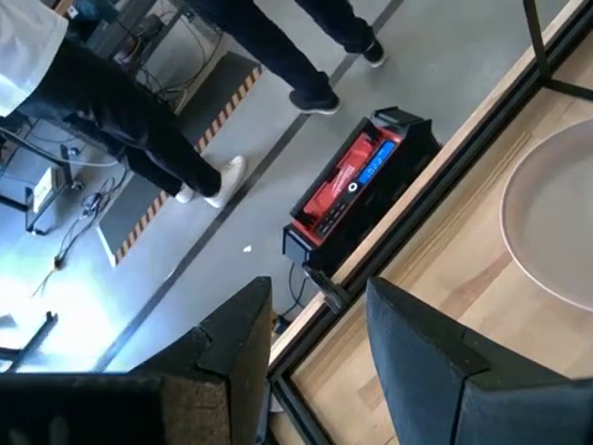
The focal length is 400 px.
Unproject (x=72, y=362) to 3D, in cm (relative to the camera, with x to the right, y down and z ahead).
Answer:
(-135.1, 84.4, 235.3)

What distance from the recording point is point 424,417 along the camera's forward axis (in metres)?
0.073

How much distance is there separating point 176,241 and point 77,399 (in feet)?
7.555

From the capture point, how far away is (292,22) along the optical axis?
2.454 m

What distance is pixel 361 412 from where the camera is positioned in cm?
40.6

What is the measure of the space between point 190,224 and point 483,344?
2236mm

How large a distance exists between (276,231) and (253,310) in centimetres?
173.1

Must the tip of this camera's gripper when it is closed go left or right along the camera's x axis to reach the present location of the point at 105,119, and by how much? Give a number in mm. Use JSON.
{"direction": "left", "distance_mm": 705}

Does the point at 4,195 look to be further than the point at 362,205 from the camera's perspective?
Yes

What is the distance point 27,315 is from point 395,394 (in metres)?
3.536

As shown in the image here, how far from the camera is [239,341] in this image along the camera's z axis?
69 millimetres

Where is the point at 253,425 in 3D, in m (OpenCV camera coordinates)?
(-0.008, 0.040, 0.078)

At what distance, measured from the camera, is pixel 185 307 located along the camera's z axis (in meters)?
1.966

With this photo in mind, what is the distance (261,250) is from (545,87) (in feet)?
4.849

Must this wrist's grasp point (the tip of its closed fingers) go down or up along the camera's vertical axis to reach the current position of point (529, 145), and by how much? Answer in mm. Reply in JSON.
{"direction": "up", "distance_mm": 100}

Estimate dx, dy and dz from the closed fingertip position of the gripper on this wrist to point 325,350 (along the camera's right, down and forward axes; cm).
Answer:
(2.5, 12.6, 34.7)

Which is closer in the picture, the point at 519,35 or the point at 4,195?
the point at 519,35

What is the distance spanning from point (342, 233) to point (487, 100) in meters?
0.687

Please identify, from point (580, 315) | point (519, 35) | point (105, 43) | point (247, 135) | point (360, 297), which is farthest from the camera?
point (105, 43)

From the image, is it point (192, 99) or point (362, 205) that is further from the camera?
point (192, 99)

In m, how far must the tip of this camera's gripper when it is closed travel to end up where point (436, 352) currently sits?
0.045

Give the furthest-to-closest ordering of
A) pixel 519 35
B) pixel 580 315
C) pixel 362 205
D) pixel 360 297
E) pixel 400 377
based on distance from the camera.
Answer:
pixel 519 35 → pixel 362 205 → pixel 360 297 → pixel 580 315 → pixel 400 377

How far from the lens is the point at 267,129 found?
2.163 metres

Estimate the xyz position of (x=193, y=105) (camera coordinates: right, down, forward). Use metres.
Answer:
(-0.715, -0.807, 2.751)

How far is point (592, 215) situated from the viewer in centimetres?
36.0

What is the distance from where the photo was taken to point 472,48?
1589 mm

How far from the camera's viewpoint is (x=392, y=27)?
1913 mm
